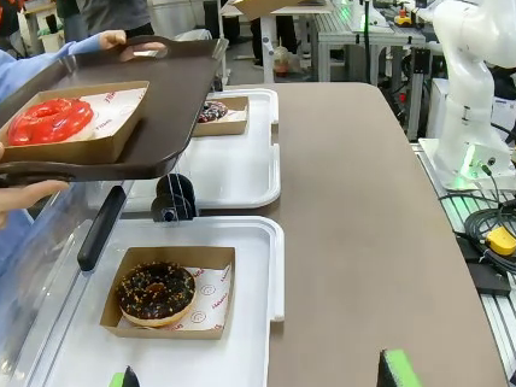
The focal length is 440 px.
(1) To decrease the gap between the red donut seen at column 50, row 129 and the glazed chocolate donut seen at column 157, row 291 by moving only the red donut seen at column 50, row 129, do I sweep it left or right in the image? Return JSON.
Solution: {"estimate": "right"}
(2) If we keep only the pixel columns to the left of the red donut seen at column 50, row 129's center, is the glazed chocolate donut seen at column 157, row 291's center kept? Return JSON.
Solution: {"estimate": "no"}
